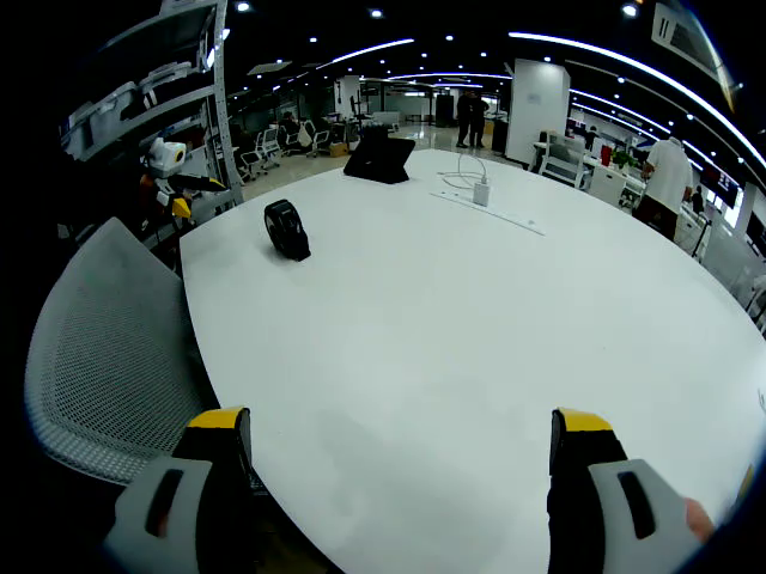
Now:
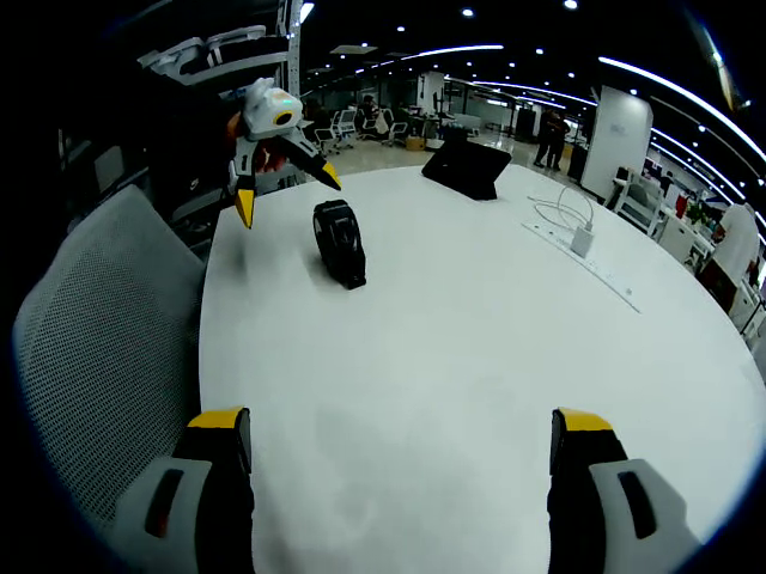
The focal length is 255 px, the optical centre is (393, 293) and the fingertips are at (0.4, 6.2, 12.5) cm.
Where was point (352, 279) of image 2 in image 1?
[300, 254]
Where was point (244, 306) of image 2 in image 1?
[222, 304]
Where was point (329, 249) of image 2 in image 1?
[280, 235]
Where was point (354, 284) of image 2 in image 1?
[302, 256]
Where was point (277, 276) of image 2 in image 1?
[243, 267]
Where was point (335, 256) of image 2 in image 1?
[285, 240]
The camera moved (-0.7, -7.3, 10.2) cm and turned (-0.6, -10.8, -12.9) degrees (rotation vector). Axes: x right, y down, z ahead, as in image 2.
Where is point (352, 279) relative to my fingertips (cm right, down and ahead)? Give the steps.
Match in image 1: (300, 254)
Lens distortion: too large to triangulate
Depth ≈ 29.6 cm
Right of the camera = (x - centre x) × depth / focal length = (352 - 393) × 29.6 / 255 = -4.8 cm
Down from the camera = (y - centre y) × depth / focal length = (279 - 293) × 29.6 / 255 = -1.6 cm
From the fingertips = (right, down, depth) - fingertips = (-4.8, -1.6, 29.6) - (0.4, 6.2, 12.5) = (-5.2, -7.8, 17.1) cm
Between the fingers? no
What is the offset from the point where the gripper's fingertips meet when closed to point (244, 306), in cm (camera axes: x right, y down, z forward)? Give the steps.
Match in image 1: (222, 304)
Lens distortion: too large to triangulate
Depth ≈ 27.8 cm
Right of the camera ≈ -18.4 cm
Down from the camera ≈ 1.6 cm
From the fingertips = (right, down, depth) - fingertips = (-18.4, 1.6, 27.8) - (0.4, 6.2, 12.5) = (-18.8, -4.6, 15.3) cm
Between the fingers? no
